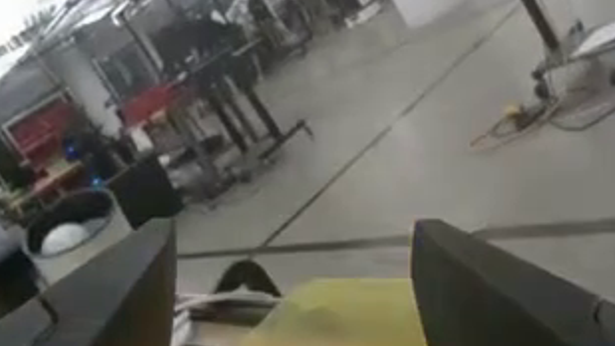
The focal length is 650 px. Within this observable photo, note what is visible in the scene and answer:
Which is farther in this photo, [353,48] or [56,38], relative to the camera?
[353,48]

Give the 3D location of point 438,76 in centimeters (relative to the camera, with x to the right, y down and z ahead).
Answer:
(80.6, -60.8, 413.4)

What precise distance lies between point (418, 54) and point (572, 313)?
437.2 cm

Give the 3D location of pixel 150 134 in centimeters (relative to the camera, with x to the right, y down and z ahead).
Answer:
(-98.8, -24.3, 397.4)

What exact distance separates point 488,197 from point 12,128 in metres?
2.664

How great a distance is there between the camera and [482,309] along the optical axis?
0.285ft

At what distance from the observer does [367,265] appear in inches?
109.45

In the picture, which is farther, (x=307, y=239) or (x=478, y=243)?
(x=307, y=239)

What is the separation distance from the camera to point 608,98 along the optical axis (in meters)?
2.970

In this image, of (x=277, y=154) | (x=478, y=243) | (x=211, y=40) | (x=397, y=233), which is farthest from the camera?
(x=277, y=154)

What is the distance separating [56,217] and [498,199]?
7.372ft

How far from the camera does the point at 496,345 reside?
0.084 meters

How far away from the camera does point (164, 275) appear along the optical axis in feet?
0.297

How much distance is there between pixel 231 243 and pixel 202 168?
62.6 centimetres

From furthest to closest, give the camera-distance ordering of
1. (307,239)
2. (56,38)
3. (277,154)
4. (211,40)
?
(277,154) > (211,40) > (56,38) > (307,239)

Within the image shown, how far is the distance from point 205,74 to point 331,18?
2.907 ft

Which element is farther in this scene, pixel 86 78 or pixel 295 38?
pixel 295 38

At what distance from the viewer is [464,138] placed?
3.454 metres

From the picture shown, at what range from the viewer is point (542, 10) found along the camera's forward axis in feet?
11.493

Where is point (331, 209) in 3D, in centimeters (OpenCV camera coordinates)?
(11.7, 19.4, 356.1)

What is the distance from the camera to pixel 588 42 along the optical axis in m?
3.334

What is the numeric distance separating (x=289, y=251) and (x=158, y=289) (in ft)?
10.725

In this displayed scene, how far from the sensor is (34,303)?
0.238ft
